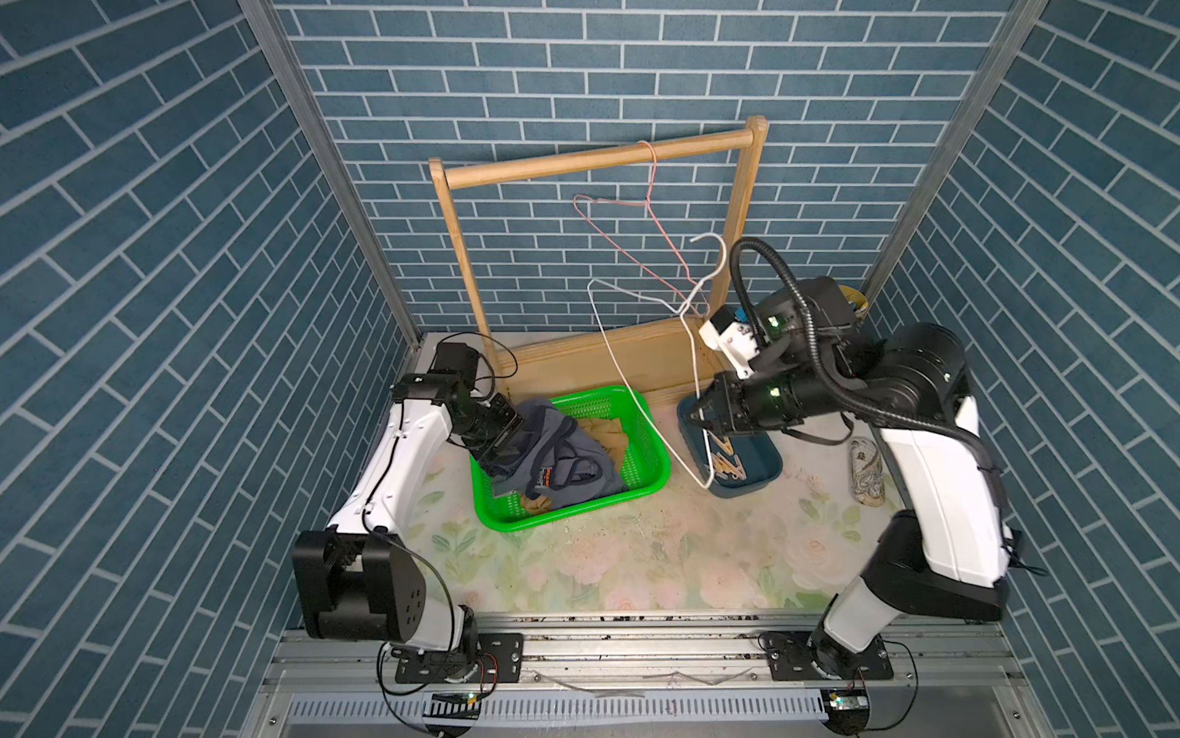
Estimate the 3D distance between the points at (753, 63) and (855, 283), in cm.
59.9
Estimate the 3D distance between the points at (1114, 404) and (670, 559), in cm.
68.9
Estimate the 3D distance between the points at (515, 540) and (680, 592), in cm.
32.7
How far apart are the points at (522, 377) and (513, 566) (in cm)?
45.6
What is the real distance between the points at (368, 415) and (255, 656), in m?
0.493
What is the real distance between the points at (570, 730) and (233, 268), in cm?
86.0
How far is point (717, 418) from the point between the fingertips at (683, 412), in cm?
10.5
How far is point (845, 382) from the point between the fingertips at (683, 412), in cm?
23.3
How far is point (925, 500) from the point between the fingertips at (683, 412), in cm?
26.0
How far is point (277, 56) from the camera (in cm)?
74.3
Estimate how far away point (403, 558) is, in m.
0.438
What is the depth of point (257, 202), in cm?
72.9
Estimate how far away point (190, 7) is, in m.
0.611
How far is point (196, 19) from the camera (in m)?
0.621
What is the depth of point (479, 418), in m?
0.684
